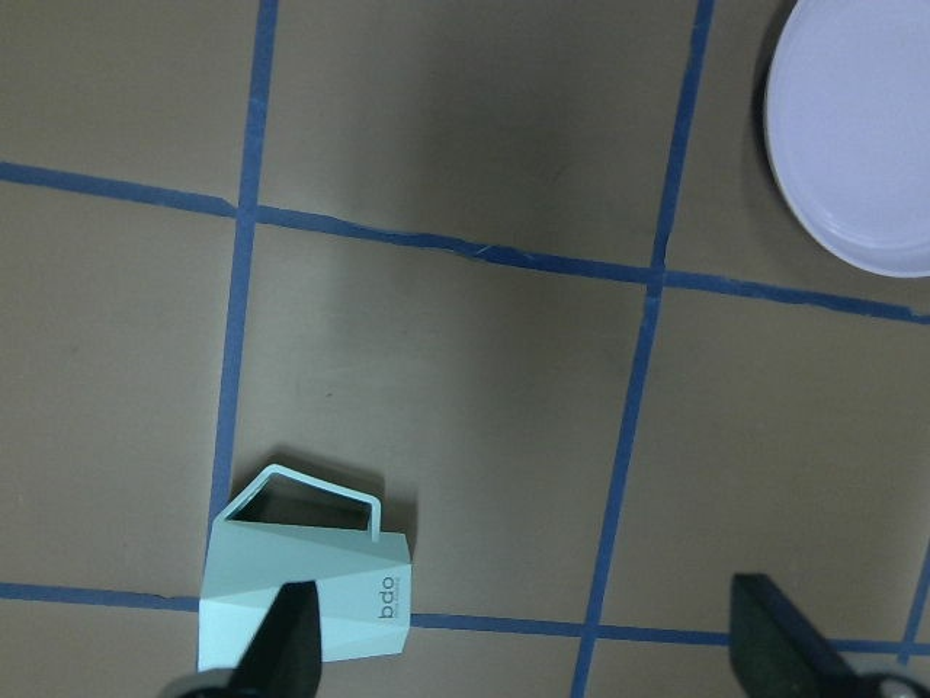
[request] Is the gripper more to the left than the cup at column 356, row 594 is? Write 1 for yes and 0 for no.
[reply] 0
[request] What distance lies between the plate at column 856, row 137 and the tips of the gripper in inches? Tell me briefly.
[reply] That's about 15.0 inches.
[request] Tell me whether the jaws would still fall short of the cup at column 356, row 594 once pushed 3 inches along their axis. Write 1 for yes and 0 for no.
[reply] 1
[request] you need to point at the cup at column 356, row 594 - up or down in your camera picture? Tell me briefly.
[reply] Down, in the camera frame.
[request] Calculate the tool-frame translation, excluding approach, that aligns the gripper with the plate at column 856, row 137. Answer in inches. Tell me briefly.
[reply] You'd move 8.7 inches right and 6.2 inches up.
